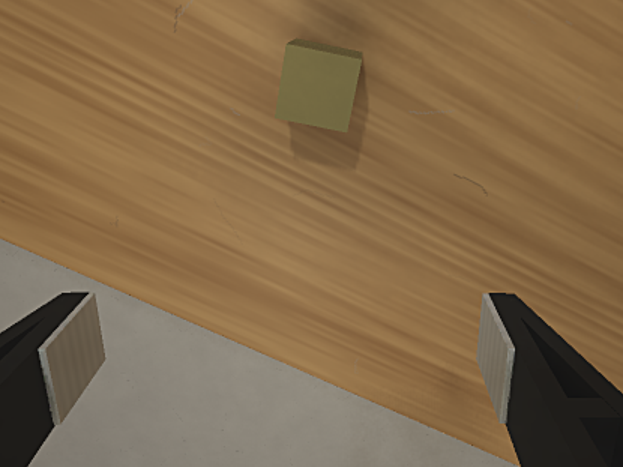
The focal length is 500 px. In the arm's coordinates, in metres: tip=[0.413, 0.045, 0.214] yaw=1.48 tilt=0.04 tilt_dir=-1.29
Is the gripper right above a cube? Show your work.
Cube: at (317, 84)
Spot straight below the gripper: (333, 142)
Offset right in the picture ≈ -0.004 m
Offset up in the picture ≈ 0.028 m
Picture right, in the arm's axes = (cos(yaw), sin(yaw)) = (cos(1.48), sin(1.48)) = (0.091, 0.996)
Picture up, in the arm's axes = (-sin(yaw), cos(yaw)) = (-0.996, 0.091)
Move = offset right * picture right + offset up * picture up = -0.004 * (0.091, 0.996) + 0.028 * (-0.996, 0.091) = (-0.028, -0.001) m
Goal = tip + move = (0.413, 0.045) + (-0.028, -0.001) = (0.385, 0.044) m
Distance to move = sqrt((-0.028)^2 + (-0.001)^2) = 0.028 m
Lined up (within 0.02 m)? 0.028 >= 0.02, so no
